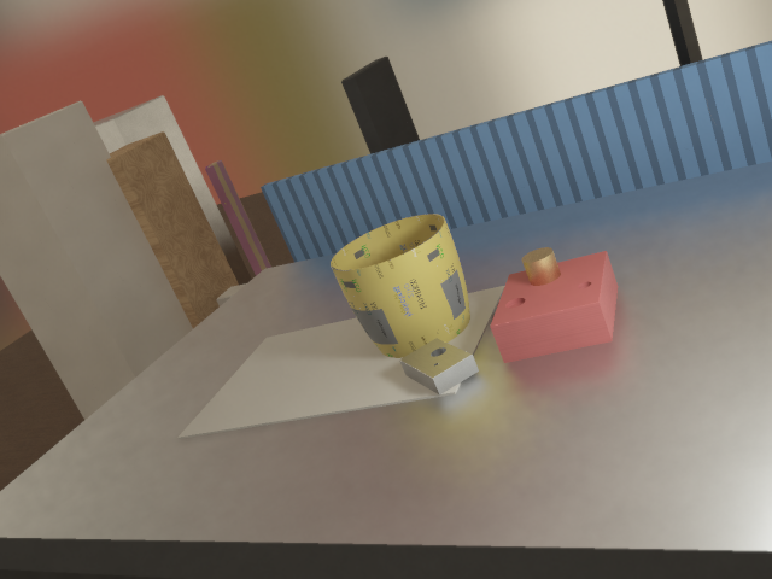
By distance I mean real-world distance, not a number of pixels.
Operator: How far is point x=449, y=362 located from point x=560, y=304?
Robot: ~14.4 centimeters
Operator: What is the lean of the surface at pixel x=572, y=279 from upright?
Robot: ~90 degrees
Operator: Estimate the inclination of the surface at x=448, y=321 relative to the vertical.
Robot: ~11 degrees
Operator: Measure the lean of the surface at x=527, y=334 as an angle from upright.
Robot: ~0 degrees
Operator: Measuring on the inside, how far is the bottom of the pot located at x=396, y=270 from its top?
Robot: ~13.6 centimeters
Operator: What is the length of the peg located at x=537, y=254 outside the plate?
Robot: ~3.2 centimeters
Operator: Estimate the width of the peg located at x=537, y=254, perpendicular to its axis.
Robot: ~3.9 centimeters
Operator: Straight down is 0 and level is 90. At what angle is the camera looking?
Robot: ~71 degrees
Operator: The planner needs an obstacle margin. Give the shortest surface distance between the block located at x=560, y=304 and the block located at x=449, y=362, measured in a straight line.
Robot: ~3.1 centimeters
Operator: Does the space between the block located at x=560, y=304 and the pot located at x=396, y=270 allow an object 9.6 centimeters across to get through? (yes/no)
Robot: No
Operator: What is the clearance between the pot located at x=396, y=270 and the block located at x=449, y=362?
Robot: ~1.7 centimeters
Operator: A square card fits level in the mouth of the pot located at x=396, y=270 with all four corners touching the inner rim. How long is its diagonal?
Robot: ~15.7 centimeters
